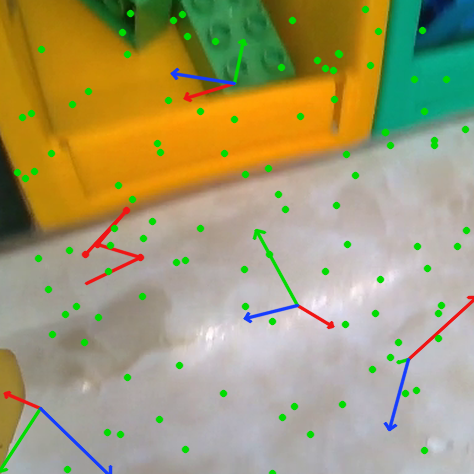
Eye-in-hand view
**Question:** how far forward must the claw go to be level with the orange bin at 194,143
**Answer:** It's 3.1 inches.

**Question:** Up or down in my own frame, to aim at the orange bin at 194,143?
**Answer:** Shift up, then it points at the orange bin at 194,143.

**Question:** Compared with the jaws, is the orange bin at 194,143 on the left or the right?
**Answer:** The answer is left.

